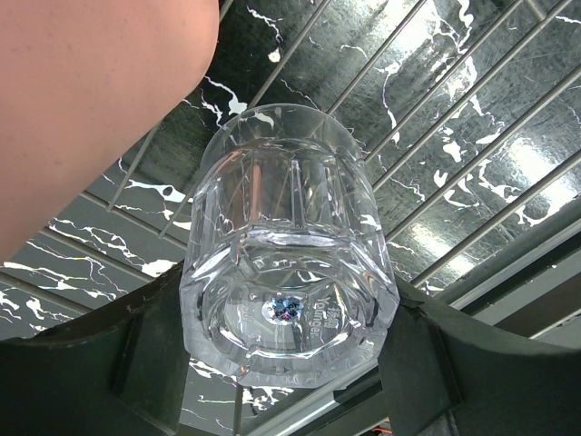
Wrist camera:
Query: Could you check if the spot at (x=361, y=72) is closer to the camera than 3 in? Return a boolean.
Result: false
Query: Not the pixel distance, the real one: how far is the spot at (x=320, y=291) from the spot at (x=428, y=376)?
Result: 1.4 in
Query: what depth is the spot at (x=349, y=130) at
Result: 7.5 in
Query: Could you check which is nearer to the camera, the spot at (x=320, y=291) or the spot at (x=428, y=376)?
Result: the spot at (x=428, y=376)
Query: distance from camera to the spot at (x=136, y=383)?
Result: 3.2 in
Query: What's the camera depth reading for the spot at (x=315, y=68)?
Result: 6.8 in
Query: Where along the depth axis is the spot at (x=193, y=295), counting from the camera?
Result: 4.0 in
